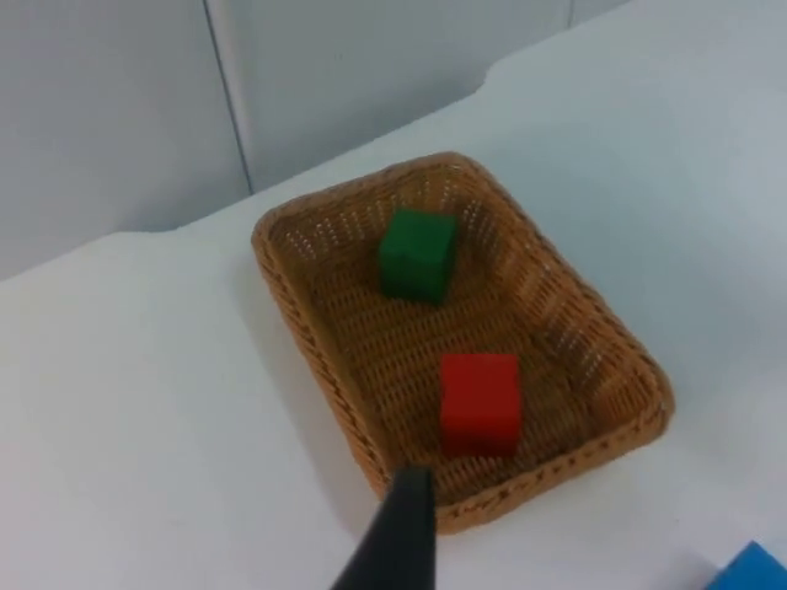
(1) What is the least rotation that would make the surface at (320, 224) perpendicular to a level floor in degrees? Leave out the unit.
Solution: 17
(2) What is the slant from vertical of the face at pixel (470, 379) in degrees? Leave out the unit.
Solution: 89
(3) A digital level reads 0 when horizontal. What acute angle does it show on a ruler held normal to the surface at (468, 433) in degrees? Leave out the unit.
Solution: 0
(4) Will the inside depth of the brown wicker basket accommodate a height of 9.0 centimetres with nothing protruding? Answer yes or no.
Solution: no
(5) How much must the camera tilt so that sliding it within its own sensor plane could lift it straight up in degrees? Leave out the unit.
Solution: 50
